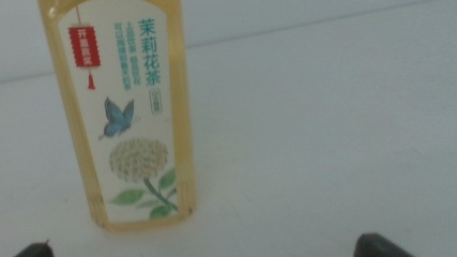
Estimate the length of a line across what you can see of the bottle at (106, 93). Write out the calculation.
Physical span ≈ 5.6 cm
Endpoints: (62, 97), (186, 86)
Span in the image = √((186 − 62)² + (97 − 86)²) = 124 px
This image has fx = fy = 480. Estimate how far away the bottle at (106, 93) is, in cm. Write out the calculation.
Distance from the camera = focal length × physical span ÷ span in the image = 480 × 5.6 ÷ 124 = 21.7 cm
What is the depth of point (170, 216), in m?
0.262
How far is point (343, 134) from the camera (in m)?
0.326
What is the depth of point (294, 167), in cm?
29.9
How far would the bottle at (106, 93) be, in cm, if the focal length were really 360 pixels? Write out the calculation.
Distance from the camera = focal length × physical span ÷ span in the image = 360 × 5.6 ÷ 124 = 16.3 cm
